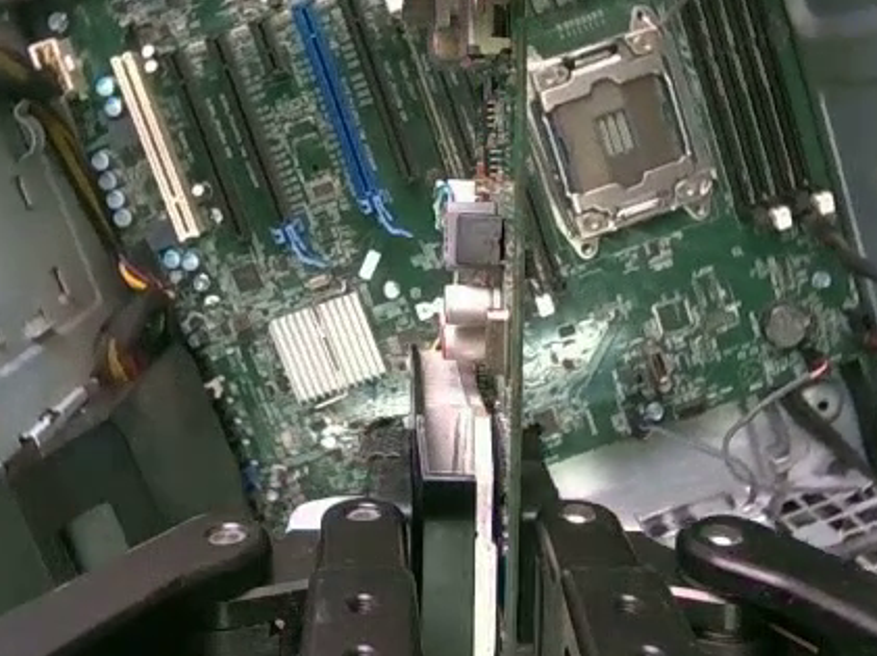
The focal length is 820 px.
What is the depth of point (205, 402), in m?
0.35
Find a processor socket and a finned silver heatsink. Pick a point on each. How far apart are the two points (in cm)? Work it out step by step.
Processor socket: at (628, 134), depth ≈ 37.6 cm
Finned silver heatsink: at (328, 342), depth ≈ 38.0 cm
Offset in the image plane ≈ 16.8 cm
Depth offset = 38.0 − 37.6 = 0.4 cm
Total distance = √(offset in the image plane² + depth offset²) = √(16.8² + 0.4²) = 16.8 cm
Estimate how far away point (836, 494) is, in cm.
40.4
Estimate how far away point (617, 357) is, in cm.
39.1
